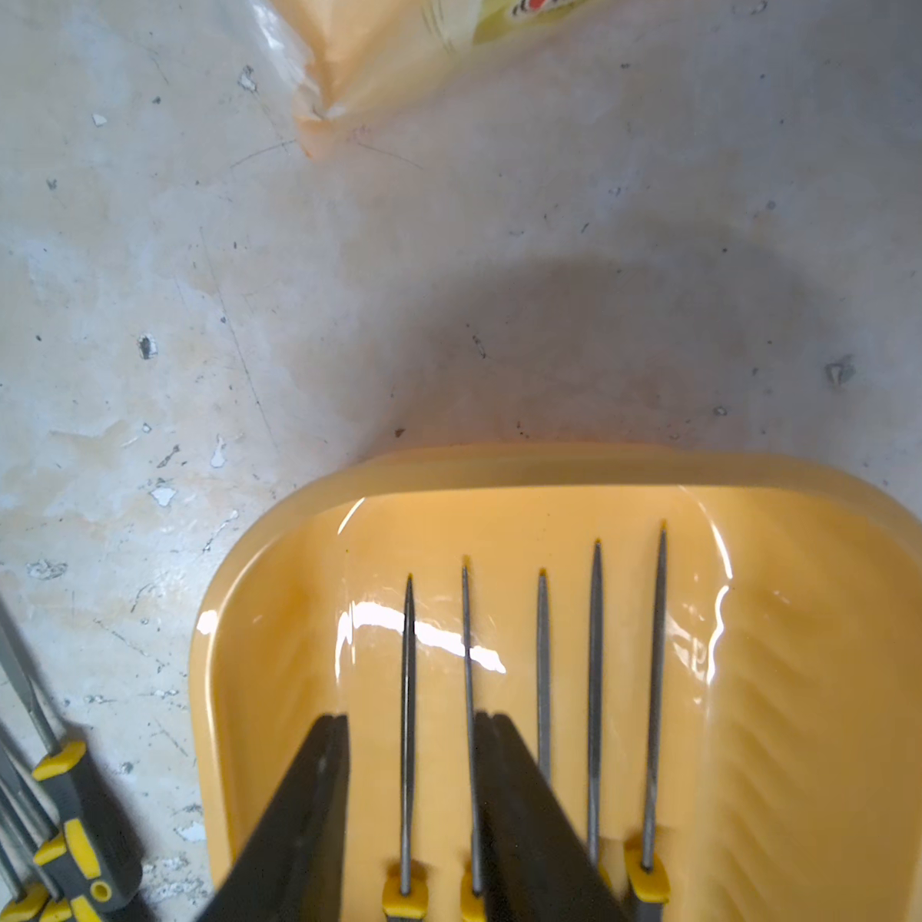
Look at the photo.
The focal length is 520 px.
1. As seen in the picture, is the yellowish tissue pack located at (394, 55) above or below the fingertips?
In the picture, the yellowish tissue pack located at (394, 55) is above the fingertips.
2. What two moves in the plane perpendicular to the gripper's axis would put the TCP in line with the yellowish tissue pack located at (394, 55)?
Go 0.1 centimetres to the left and 11.0 centimetres up.
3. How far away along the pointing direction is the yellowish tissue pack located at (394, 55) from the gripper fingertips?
7.4 centimetres in the pointing direction.
